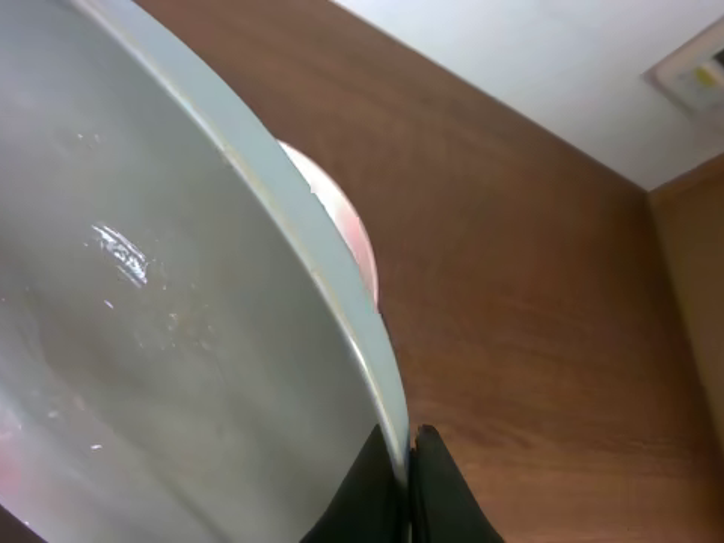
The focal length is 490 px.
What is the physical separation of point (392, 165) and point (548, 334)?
23.0 cm

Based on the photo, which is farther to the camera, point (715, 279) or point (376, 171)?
point (715, 279)

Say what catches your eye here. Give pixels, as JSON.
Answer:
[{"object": "pale plate", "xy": [104, 302]}]

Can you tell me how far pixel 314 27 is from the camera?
48.0cm

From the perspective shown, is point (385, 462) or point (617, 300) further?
point (617, 300)

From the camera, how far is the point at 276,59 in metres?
0.434

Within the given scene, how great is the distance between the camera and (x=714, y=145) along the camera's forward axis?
2.213ft

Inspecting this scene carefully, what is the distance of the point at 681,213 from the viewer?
72.2 centimetres

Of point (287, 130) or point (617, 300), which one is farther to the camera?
point (617, 300)

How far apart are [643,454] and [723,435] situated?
0.204 meters

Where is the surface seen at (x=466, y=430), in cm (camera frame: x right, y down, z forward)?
(8.3, 12.5, 38.0)

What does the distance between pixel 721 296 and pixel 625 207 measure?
181 millimetres

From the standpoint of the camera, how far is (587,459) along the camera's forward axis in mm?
441

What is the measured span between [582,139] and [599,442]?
0.429 m

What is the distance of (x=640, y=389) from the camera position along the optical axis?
0.534m

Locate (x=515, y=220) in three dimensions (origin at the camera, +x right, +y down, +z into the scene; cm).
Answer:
(17.1, -5.6, 53.2)

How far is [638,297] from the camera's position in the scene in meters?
0.616

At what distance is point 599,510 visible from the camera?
422 millimetres
